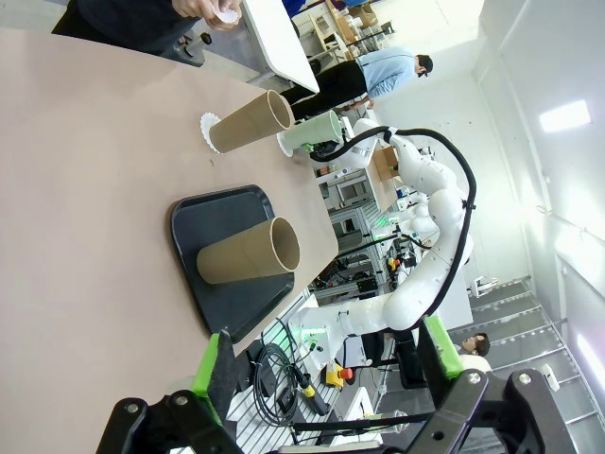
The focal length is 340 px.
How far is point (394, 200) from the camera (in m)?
3.111
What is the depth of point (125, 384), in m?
0.370
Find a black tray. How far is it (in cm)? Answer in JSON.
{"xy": [233, 306], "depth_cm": 61.4}
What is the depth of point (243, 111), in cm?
64.2
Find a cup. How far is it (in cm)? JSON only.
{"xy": [261, 251], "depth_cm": 48.9}
